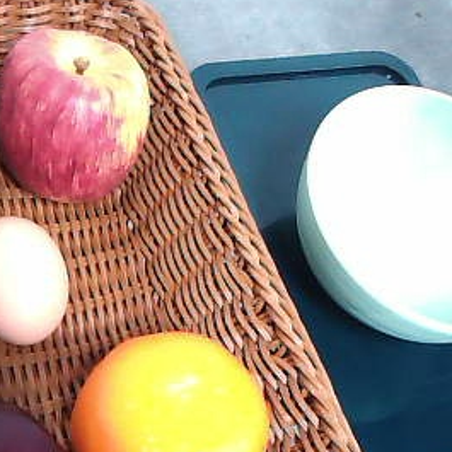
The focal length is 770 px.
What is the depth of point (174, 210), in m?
0.37
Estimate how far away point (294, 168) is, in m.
0.45
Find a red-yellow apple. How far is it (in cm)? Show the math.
Pixel: (70, 123)
Opposite edges: (66, 200), (78, 32)
Apparent size = √((78 - 66)² + (200 - 32)²) = 168 px
Physical size ≈ 7.5 cm
Depth = focal length × physical size / apparent size = 770 × 7.5 / 168 = 34.4 cm
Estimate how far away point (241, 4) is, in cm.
50.8
